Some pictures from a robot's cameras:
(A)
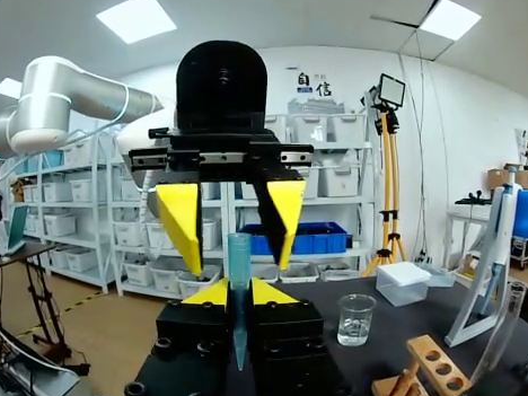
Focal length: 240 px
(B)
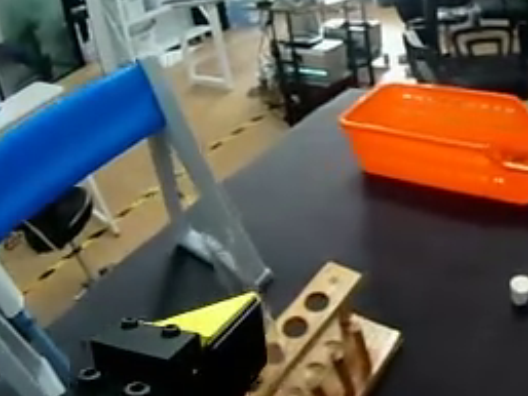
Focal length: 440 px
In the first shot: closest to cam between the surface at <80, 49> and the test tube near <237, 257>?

the test tube near <237, 257>

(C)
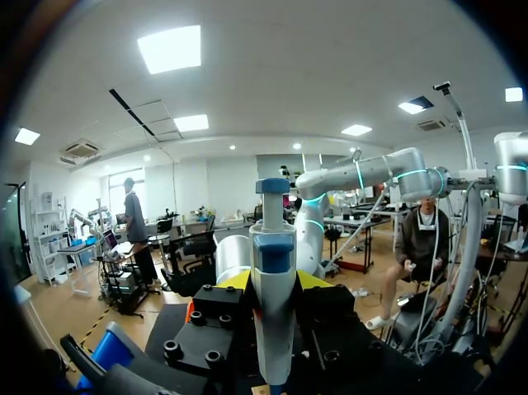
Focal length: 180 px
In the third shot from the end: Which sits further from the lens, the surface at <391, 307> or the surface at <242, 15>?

the surface at <242, 15>

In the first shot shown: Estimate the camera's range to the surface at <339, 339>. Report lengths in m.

0.36 metres

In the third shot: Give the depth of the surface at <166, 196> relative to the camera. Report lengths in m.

4.52 metres

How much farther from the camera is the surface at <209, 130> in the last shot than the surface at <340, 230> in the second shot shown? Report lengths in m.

2.65 metres

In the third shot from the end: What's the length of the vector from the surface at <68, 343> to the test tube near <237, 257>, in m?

1.89 metres

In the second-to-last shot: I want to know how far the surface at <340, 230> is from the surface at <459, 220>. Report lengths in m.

0.15 metres

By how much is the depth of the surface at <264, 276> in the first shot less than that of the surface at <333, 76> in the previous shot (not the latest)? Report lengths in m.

0.67 metres

